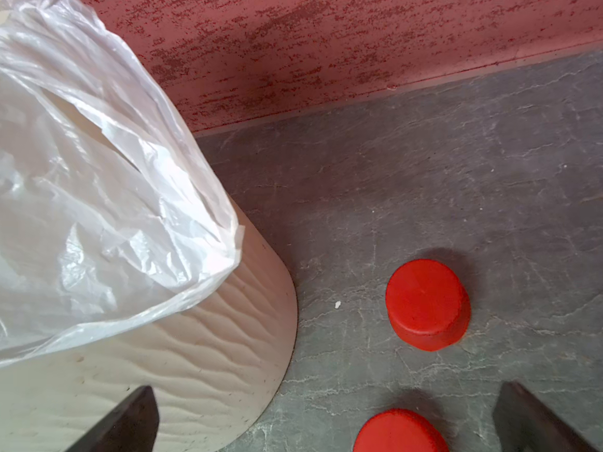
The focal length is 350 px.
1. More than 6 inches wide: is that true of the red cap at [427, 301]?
No
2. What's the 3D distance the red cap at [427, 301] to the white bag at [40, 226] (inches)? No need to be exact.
10 inches
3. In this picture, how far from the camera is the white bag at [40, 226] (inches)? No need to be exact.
5 inches
